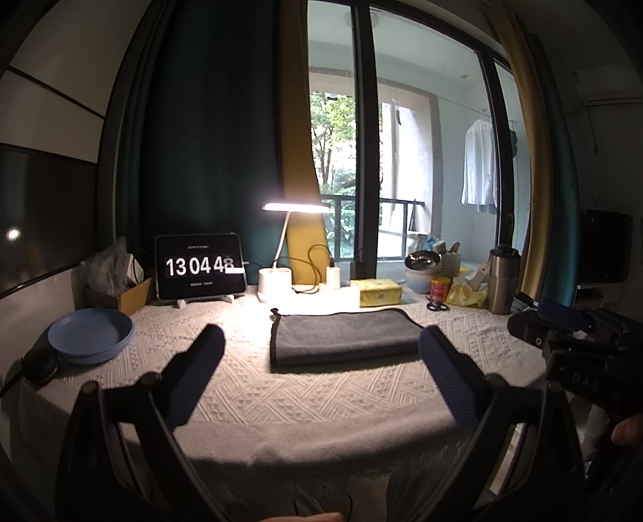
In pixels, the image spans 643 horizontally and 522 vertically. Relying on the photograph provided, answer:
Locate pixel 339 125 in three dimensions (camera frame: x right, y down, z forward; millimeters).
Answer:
(211, -1381, 2260)

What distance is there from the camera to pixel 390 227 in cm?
284.4

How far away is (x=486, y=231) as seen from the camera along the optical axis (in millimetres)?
2269

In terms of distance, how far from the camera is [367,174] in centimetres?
83.5

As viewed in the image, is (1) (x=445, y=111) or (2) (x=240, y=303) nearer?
(2) (x=240, y=303)

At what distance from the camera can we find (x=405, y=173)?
9.072 ft

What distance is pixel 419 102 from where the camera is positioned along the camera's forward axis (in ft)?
7.279

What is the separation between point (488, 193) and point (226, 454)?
2180 mm

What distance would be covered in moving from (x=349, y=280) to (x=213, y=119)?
649mm

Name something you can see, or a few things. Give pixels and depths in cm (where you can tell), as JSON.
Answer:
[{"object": "yellow tissue pack", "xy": [380, 292], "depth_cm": 61.4}, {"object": "white knitted cloth", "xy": [281, 401], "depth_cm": 27.5}, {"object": "clock tablet", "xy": [200, 266], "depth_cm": 60.6}, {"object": "lit desk lamp", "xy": [277, 281], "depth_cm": 66.8}, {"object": "blue plate", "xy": [91, 335]}, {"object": "grey towel", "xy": [345, 335], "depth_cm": 44.5}]

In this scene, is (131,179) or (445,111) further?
(445,111)

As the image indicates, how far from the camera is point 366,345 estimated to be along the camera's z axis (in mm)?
378

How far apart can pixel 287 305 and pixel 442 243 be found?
52.9 cm

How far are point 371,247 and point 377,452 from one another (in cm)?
74.8

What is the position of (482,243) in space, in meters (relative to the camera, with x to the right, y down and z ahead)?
(1.847, -0.173, 2.340)

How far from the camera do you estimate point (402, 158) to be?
2716 millimetres

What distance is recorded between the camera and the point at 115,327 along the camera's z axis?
35.8 cm

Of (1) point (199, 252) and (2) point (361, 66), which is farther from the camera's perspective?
(2) point (361, 66)
